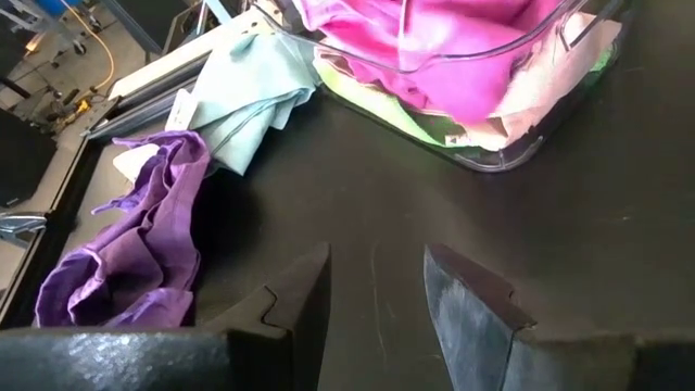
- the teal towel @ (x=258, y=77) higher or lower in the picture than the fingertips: higher
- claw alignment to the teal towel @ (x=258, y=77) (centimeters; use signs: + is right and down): (-9.7, -5.0)
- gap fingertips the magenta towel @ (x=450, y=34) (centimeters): 13.2
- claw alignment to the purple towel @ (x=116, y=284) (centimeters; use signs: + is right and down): (-18.3, +9.2)
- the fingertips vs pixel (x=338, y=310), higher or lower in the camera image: higher
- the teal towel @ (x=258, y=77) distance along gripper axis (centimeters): 25.2
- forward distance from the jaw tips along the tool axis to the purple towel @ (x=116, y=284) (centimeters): 12.4
